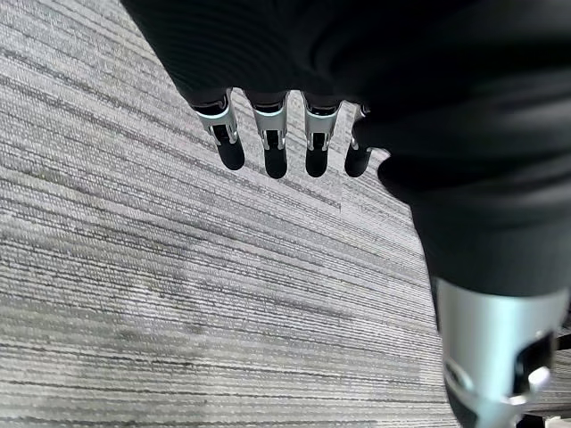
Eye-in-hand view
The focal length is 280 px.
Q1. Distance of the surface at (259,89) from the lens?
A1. 87 mm

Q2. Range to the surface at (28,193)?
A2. 251 mm

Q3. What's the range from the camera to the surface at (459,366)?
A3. 70 mm

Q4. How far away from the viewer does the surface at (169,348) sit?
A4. 279 mm

